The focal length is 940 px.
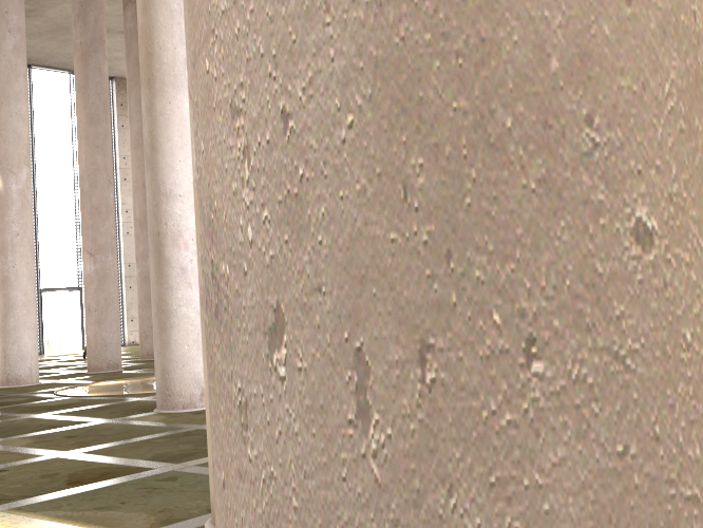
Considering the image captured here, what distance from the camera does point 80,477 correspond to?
8393mm

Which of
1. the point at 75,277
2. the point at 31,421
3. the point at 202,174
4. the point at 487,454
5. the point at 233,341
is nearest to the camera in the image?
the point at 487,454

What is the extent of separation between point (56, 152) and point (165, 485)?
28698 millimetres

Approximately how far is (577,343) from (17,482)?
8.25 m

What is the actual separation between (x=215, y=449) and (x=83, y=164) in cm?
2177

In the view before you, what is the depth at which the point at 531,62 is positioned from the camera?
103cm

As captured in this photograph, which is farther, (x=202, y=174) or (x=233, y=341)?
(x=202, y=174)

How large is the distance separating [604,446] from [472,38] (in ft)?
1.53

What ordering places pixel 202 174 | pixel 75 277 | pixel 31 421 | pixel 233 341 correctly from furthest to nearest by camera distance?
pixel 75 277, pixel 31 421, pixel 202 174, pixel 233 341

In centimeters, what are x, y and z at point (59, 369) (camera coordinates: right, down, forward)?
(-754, 270, 2434)

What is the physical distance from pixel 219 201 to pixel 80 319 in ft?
115

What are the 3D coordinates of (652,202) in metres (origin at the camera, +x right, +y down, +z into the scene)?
(0.34, -0.07, 1.06)

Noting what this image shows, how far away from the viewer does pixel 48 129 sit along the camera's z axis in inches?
1339

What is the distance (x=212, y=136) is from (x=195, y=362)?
39.5 ft

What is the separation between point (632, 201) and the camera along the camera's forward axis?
105cm

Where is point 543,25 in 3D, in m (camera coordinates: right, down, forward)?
(0.21, -0.27, 1.03)

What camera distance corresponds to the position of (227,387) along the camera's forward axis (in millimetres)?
1219

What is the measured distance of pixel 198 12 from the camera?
126cm

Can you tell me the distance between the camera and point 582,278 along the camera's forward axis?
3.37 feet

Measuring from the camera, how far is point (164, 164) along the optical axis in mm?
13010

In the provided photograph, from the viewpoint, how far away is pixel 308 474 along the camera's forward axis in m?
1.10

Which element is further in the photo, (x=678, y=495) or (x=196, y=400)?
(x=196, y=400)
